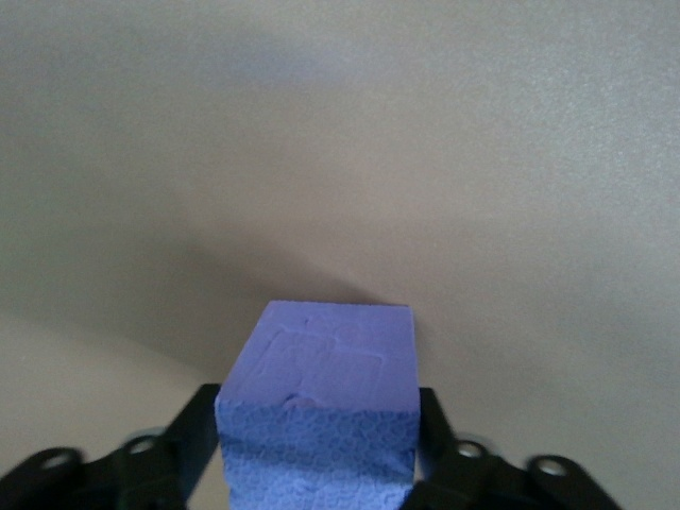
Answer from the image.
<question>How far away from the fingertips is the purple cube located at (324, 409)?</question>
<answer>55 mm in a straight line.</answer>
